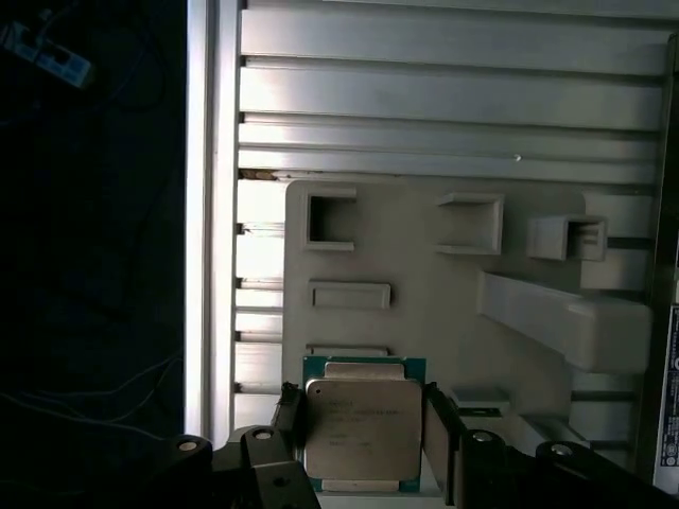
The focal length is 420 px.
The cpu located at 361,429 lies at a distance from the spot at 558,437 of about 214 millimeters.
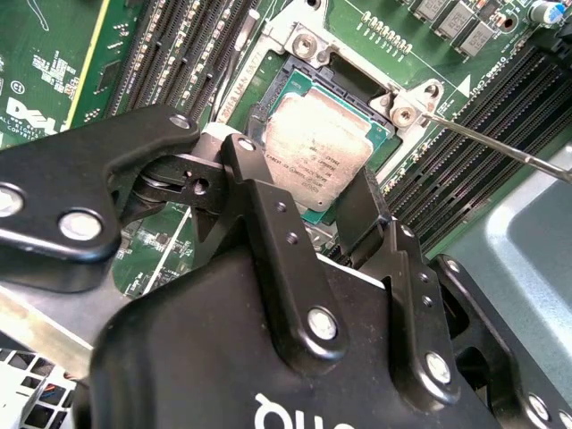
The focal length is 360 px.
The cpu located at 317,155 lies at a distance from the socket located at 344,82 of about 29 millimeters.
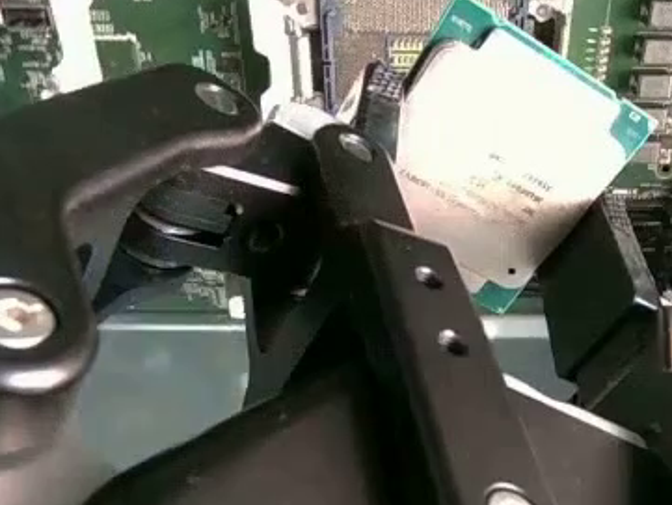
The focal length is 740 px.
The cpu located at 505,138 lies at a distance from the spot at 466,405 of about 81 millimeters.
